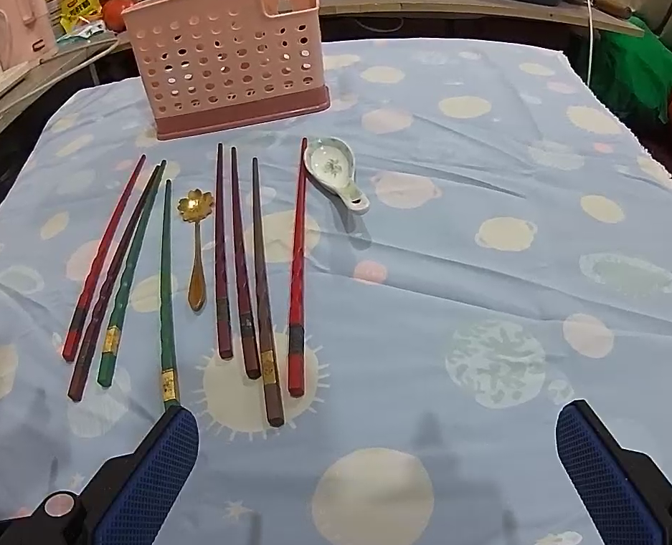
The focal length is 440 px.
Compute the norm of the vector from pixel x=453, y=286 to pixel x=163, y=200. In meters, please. about 0.242 meters
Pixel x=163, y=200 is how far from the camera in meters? about 0.346 meters
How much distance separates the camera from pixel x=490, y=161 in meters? about 0.330 meters
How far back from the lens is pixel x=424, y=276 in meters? about 0.254 meters
